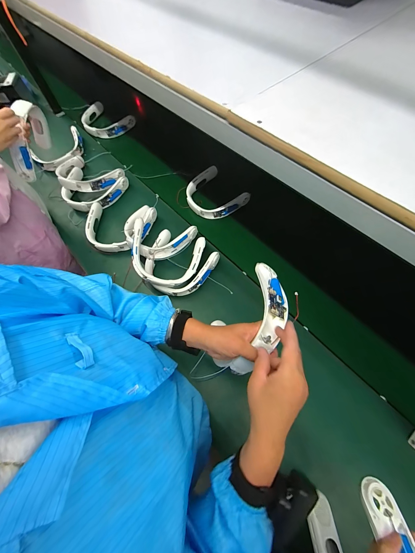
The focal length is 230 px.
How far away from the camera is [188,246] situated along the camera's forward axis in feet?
2.591

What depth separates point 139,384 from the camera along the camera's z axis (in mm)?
256

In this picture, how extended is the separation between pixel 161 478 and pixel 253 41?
0.816m

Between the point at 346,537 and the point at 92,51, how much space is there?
4.236 ft

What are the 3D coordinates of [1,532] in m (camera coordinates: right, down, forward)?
(-0.118, 0.147, 0.130)

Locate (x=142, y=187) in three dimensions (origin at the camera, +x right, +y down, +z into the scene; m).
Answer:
(-0.279, -0.382, 0.971)

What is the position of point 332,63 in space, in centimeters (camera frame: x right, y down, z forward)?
(23.5, -40.0, 42.4)

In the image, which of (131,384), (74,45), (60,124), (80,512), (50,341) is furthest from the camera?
(60,124)

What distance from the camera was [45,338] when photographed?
0.221 m

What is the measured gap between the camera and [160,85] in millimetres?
458

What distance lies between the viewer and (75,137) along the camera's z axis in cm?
105.8

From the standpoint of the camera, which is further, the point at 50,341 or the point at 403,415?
the point at 403,415

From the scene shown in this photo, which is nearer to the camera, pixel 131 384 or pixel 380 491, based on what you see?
pixel 131 384

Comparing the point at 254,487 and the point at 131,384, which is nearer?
the point at 131,384

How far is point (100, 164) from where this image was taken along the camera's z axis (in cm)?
106.7

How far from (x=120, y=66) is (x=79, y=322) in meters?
0.599

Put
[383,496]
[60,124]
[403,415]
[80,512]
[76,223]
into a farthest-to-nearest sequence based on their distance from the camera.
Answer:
1. [60,124]
2. [76,223]
3. [403,415]
4. [383,496]
5. [80,512]

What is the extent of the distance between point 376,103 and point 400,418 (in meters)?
0.687

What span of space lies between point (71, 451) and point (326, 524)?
0.532 metres

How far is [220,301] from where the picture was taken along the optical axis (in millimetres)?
718

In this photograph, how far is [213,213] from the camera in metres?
0.842

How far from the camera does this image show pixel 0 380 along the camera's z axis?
165 mm

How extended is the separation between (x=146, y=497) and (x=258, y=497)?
15.2cm
